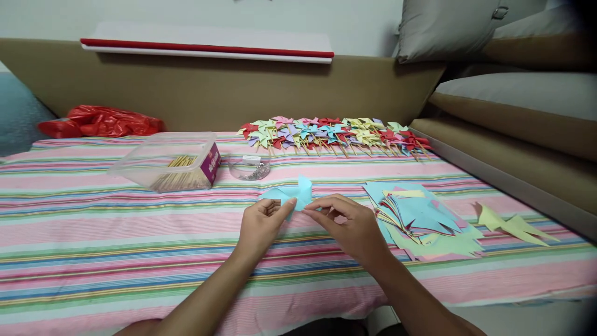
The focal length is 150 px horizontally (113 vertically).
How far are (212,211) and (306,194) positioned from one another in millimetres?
219

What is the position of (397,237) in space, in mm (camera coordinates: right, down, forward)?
(205, 179, 291)

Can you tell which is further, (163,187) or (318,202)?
(163,187)

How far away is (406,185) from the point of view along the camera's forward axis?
42.1 cm

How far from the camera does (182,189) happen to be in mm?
377

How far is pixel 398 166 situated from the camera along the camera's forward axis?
489 millimetres

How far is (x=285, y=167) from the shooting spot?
1.522ft

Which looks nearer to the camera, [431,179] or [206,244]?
[206,244]

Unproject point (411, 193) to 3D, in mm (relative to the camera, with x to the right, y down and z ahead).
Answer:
(306, 86, 384)

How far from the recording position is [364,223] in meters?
0.18

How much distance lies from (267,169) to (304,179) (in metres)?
0.21

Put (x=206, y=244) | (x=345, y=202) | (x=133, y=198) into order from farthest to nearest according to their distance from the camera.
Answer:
(x=133, y=198)
(x=206, y=244)
(x=345, y=202)

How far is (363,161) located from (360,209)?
37.3 cm

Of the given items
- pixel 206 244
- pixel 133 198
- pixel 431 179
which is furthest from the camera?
pixel 431 179

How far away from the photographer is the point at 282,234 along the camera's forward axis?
30.0cm

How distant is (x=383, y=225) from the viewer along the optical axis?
31.6cm

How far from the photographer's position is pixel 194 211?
0.33 metres

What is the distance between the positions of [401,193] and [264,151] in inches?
17.93

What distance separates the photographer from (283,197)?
0.26 metres

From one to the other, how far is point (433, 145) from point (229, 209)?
749mm

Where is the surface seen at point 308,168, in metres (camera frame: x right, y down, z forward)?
(0.049, -0.003, 0.462)

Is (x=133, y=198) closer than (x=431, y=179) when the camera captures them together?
Yes

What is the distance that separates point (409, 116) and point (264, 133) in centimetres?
70.4
